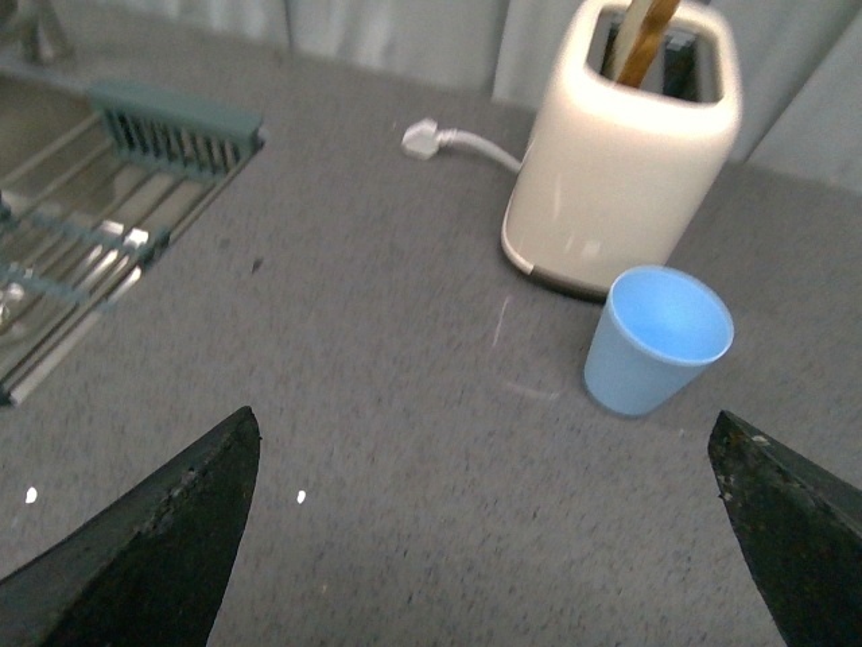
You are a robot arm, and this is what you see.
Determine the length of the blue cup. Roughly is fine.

100 mm

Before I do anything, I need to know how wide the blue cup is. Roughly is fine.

69 mm

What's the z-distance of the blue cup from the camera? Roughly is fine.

378 mm

